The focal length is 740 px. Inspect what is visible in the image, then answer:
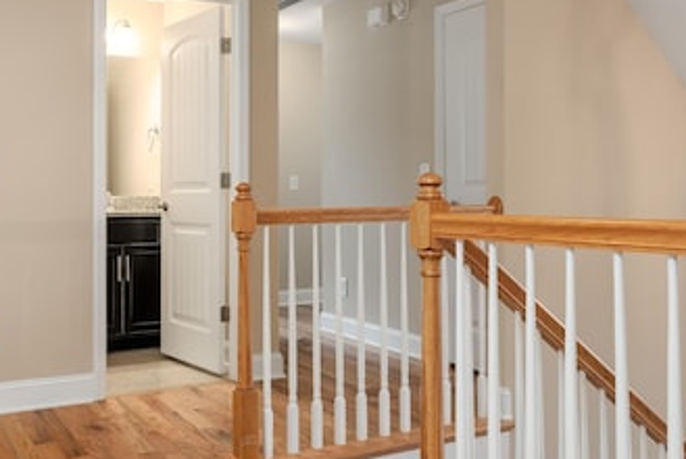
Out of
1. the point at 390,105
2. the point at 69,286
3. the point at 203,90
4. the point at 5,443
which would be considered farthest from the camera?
the point at 390,105

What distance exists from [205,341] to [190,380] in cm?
25

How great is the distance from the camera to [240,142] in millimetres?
3887

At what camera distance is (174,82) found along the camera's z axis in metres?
4.33

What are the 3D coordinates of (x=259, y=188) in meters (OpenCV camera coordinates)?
(-0.46, -0.22, 3.97)

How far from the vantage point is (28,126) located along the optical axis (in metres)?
3.30

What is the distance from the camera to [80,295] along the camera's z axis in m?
3.46

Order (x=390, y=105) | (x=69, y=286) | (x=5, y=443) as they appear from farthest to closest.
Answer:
(x=390, y=105)
(x=69, y=286)
(x=5, y=443)

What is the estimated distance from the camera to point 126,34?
514 centimetres

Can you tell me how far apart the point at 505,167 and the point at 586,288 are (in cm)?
73

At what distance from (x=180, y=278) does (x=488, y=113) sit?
2.00 metres

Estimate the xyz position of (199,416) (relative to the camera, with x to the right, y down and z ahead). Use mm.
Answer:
(-646, 829, 3303)

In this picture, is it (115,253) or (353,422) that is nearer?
(353,422)

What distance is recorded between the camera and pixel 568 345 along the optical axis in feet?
5.12

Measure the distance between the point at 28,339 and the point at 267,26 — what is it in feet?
6.63

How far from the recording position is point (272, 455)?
9.03ft

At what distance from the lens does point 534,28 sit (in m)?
3.51

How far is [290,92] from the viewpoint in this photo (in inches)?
270

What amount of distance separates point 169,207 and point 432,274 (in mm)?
2779

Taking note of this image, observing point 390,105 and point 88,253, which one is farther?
point 390,105

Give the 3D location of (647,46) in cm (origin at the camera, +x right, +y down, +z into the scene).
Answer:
(159, -96, 399)

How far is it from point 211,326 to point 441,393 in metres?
2.35

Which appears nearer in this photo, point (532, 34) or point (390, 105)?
point (532, 34)
